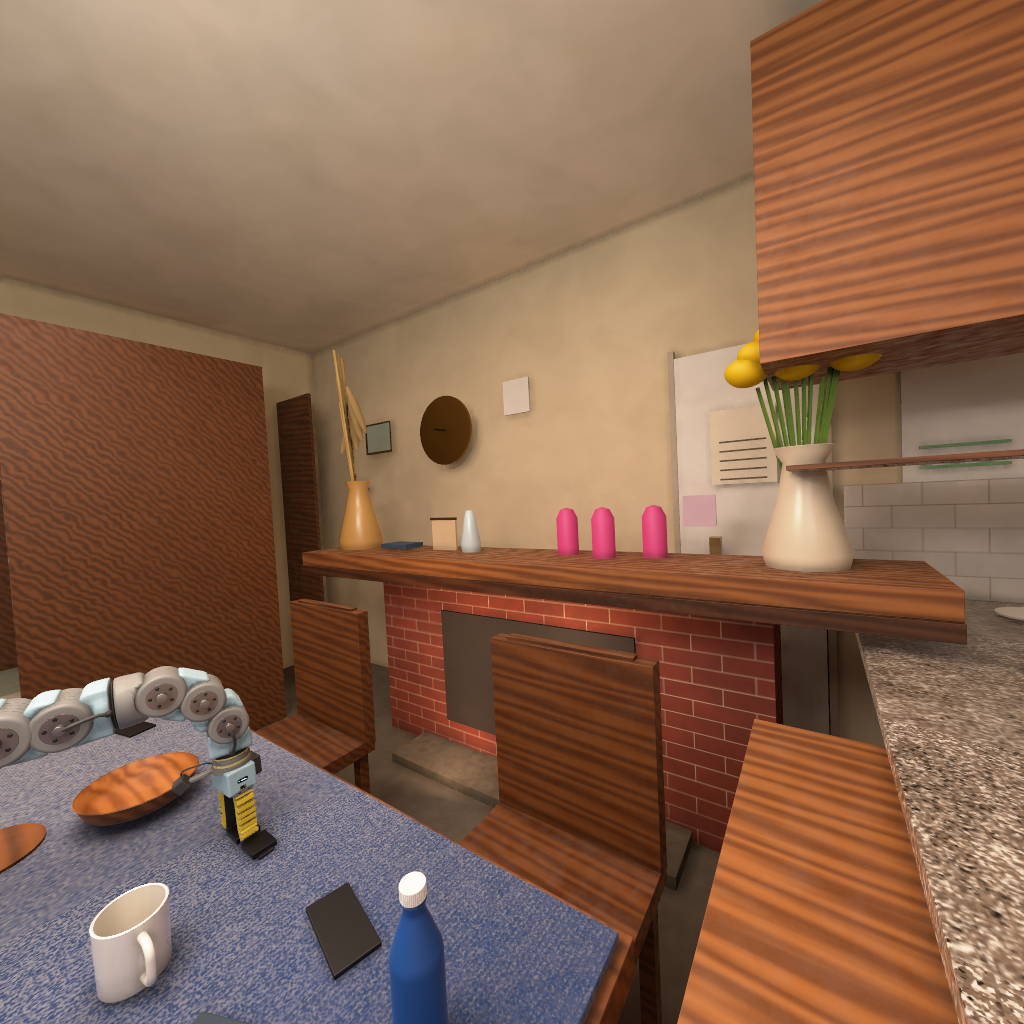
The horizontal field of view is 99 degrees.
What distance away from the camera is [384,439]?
356.4 cm

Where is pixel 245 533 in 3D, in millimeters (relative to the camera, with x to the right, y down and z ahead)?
(-1692, 136, 2777)

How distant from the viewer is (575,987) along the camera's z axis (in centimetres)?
58.4

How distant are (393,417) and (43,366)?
6.341 feet

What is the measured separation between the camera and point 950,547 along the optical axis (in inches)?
65.25

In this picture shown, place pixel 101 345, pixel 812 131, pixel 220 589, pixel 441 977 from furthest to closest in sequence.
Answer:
pixel 220 589
pixel 101 345
pixel 812 131
pixel 441 977

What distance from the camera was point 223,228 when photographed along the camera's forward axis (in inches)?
87.63

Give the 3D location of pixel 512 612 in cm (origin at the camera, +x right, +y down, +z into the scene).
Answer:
(0.2, 50.1, 218.0)

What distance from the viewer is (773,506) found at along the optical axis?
6.714 ft

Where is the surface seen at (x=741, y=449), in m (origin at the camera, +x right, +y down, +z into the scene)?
(1.091, -0.297, 2.079)

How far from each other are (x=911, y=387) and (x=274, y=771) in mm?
2568

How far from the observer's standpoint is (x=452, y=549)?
244.2 centimetres

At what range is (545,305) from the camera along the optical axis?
2.69 meters

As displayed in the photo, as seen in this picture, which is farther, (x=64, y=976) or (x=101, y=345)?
(x=101, y=345)

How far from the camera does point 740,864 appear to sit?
641 mm

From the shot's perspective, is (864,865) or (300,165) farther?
(300,165)

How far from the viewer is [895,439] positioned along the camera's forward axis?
71.15 inches

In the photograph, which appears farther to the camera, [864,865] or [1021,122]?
[1021,122]

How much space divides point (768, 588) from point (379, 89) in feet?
6.90

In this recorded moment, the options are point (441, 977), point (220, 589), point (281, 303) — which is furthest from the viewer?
point (281, 303)

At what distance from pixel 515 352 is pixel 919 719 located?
8.424ft

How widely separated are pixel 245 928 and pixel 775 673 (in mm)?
1620

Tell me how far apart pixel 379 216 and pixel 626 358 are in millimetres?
1463
